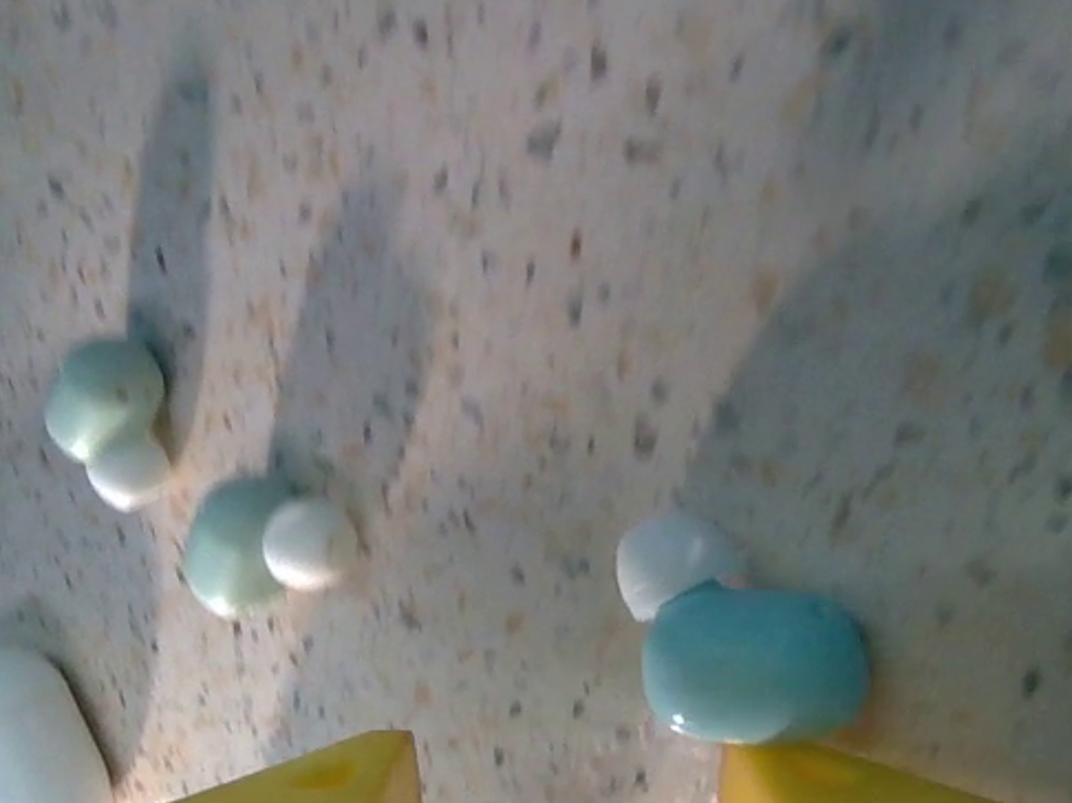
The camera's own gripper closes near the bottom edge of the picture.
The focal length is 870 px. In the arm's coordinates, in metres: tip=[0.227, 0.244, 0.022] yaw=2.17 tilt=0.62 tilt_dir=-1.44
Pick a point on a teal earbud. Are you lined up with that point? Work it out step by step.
Teal earbud: pixel (753, 658)
Where the gripper would land if lowered straight down: (627, 726)
Gap right in the image ≈ 0.017 m
Gap up in the image ≈ 0.016 m
Image right, in the arm's axes = (cos(yaw), sin(yaw)) = (cos(2.17), sin(2.17)) = (-0.564, 0.826)
Image up, in the arm's axes = (-sin(yaw), cos(yaw)) = (-0.826, -0.564)
Move = gap right × image right + gap up × image up = 0.017 × (-0.564, 0.826) + 0.016 × (-0.826, -0.564) = (-0.023, 0.005) m
Target = tip + move = (0.227, 0.244) + (-0.023, 0.005) = (0.204, 0.249) m
Length of the move = √((-0.023)² + 0.005²) = 0.024 m
Lined up (within 0.02 m)? 0.024 ≥ 0.02, so no
